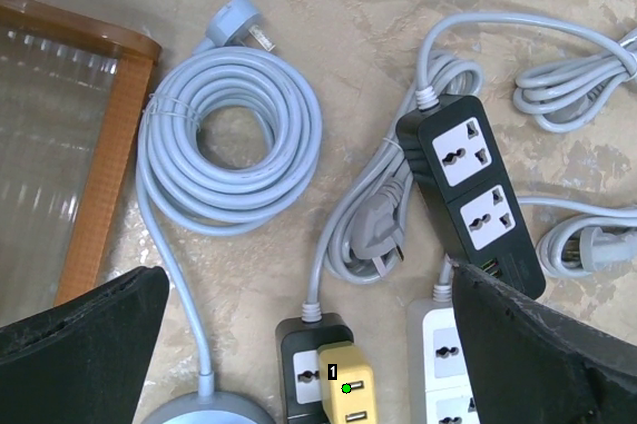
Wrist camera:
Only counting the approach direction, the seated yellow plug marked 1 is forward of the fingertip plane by 1.9 cm.
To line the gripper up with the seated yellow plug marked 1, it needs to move 1.6 cm to the right.
